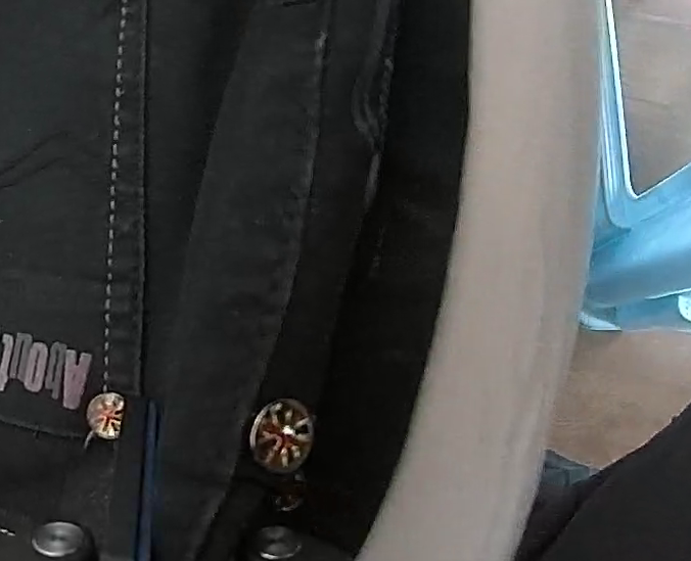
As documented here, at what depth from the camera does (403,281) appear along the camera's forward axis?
5.54 inches

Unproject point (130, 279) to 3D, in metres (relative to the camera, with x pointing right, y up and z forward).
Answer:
(-0.047, 0.000, 0.133)

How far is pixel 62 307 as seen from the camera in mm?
132

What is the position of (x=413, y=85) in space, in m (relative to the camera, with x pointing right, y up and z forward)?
(0.017, 0.045, 0.143)

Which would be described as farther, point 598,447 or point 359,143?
point 598,447

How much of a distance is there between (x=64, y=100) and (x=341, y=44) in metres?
0.070

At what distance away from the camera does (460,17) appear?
0.481 ft

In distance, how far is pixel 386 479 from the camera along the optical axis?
14.2cm

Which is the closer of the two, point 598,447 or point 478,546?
point 478,546

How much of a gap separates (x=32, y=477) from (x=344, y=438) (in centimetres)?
7.1

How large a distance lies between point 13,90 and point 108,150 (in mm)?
32

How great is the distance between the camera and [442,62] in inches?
5.73

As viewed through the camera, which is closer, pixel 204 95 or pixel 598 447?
pixel 204 95

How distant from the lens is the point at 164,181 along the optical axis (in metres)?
0.136

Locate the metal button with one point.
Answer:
(281, 433)

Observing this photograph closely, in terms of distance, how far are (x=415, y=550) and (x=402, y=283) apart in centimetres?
6.5

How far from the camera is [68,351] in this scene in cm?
13.0

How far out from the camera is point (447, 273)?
14.5 cm
